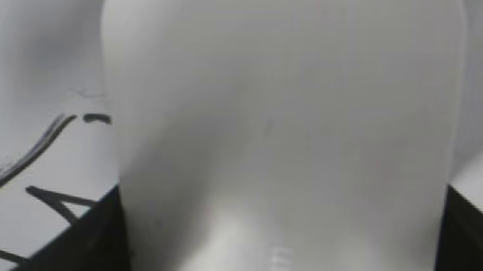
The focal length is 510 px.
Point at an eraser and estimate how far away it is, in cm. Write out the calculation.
Pixel: (284, 151)
Edges: (118, 154), (450, 154)
Size in pixels = 450 - 118 = 332 px
Actual size ≈ 6.2 cm
Distance = focal length · actual size / size in pixels = 510 · 6.2 / 332 = 9.5 cm
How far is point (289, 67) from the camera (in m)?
0.091
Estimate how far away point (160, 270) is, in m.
0.103
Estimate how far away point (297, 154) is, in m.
0.095
